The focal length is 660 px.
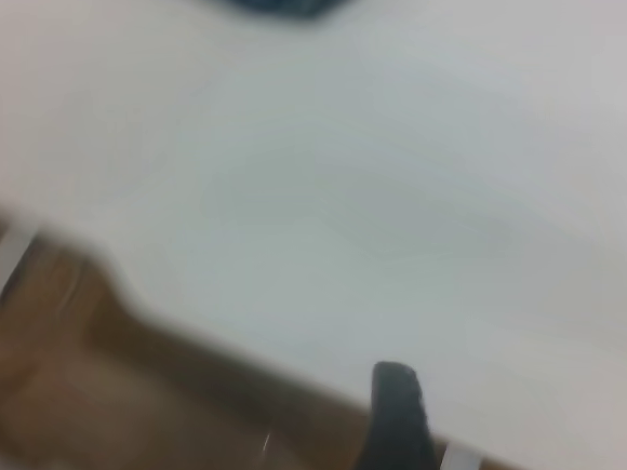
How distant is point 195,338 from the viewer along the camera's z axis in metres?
0.40

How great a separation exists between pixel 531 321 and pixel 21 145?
35.9cm

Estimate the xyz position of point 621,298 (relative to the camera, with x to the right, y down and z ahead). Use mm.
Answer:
(183, 38, 397)

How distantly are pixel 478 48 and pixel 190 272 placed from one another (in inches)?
9.89

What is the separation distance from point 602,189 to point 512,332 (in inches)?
4.37

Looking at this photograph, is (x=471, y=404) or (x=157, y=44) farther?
(x=157, y=44)

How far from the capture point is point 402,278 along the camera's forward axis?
0.41m

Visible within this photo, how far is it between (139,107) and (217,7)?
0.321 ft

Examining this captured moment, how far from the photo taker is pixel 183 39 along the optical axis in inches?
18.90

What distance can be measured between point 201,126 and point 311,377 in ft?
0.62

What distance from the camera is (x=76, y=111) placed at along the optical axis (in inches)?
18.38

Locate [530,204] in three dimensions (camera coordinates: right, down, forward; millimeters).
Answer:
(138, -19, 421)

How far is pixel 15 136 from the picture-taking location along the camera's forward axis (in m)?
0.46

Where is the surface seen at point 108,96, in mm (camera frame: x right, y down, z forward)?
(-146, -99, 469)

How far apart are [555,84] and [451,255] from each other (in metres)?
0.14

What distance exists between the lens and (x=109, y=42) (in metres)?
0.48

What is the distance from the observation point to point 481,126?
1.450ft

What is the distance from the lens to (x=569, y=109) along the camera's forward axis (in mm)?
441

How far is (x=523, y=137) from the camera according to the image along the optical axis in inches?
17.20
